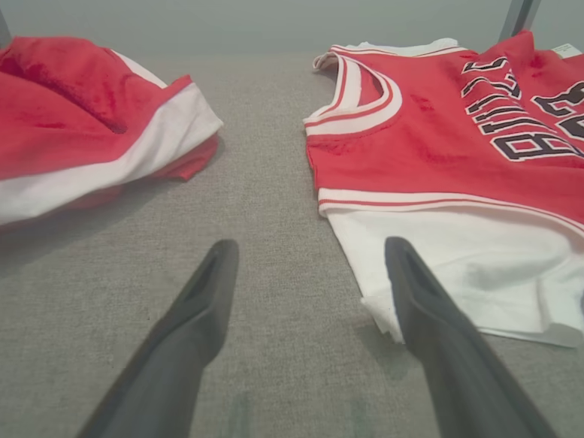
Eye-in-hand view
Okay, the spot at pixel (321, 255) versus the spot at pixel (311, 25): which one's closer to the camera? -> It looks like the spot at pixel (321, 255) is nearer.
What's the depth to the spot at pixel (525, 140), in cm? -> It's roughly 24.9 cm from the lens.
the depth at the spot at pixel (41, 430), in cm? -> About 14.8 cm.
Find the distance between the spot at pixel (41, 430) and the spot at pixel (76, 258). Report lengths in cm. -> 8.0 cm
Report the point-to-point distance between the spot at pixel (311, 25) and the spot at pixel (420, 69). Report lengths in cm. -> The distance is about 38.0 cm.
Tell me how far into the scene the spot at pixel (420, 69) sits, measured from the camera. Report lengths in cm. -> Estimated at 35.1 cm.
